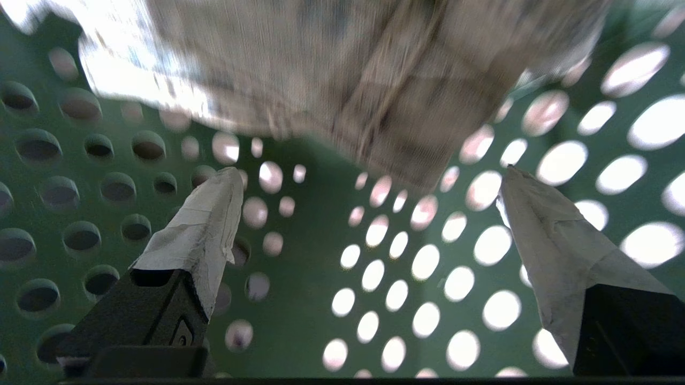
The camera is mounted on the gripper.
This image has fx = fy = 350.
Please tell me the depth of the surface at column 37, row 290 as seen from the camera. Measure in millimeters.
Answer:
153 millimeters
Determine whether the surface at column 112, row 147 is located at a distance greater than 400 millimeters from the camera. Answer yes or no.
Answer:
no
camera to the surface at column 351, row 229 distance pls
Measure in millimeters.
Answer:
243 millimeters
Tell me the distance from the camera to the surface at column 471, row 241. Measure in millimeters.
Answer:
169 millimeters
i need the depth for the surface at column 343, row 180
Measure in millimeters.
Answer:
264 millimeters
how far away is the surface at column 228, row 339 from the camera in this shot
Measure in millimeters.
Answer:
198 millimeters
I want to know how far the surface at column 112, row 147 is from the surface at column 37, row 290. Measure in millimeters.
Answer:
78 millimeters
